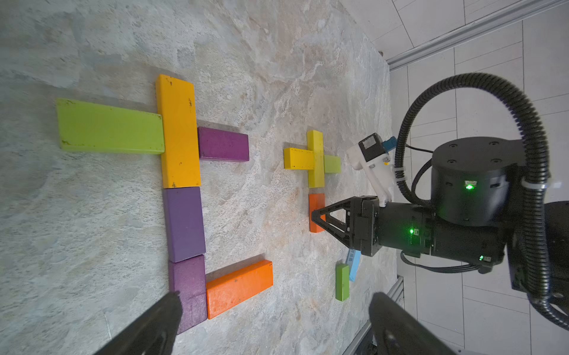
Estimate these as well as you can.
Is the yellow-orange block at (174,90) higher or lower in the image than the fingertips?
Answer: Higher.
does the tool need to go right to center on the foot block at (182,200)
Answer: No.
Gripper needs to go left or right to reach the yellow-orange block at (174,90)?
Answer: left
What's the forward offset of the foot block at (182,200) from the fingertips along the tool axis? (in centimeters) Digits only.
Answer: 8.7
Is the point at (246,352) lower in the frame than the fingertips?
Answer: Yes.
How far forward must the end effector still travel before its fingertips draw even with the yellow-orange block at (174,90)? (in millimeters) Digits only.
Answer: 126
